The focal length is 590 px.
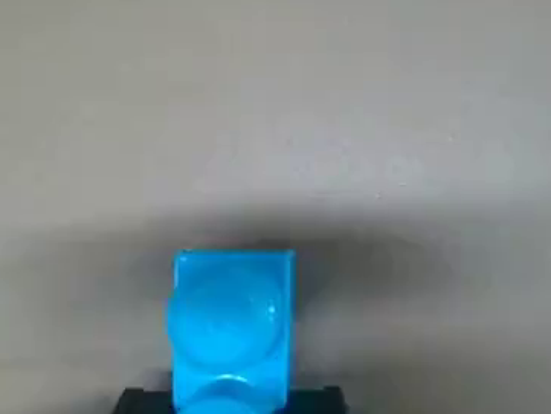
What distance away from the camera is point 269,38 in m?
0.198

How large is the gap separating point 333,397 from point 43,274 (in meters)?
0.115

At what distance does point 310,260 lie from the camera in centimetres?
19.3

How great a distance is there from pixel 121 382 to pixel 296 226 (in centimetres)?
8.0

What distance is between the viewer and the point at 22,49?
205mm

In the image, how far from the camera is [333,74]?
0.195m

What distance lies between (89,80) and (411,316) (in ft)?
0.439

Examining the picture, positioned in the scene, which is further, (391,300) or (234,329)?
(391,300)

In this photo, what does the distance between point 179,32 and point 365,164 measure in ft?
0.251

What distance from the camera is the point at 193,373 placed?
13.0 cm

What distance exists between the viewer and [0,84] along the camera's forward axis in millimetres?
206

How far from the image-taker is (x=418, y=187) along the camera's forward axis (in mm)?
191

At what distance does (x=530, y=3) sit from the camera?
0.191 metres

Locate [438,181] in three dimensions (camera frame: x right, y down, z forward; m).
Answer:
(0.052, -0.008, 0.191)

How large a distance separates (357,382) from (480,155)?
0.273 feet

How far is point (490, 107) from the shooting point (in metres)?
0.190

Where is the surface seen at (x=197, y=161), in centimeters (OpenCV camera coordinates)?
(-2.6, -1.5, 19.8)

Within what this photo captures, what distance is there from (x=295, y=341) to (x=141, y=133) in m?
0.086

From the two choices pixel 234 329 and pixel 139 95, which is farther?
pixel 139 95

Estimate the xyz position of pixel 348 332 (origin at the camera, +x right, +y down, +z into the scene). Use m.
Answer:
(0.024, 0.041, 0.191)

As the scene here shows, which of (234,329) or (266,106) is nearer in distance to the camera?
(234,329)
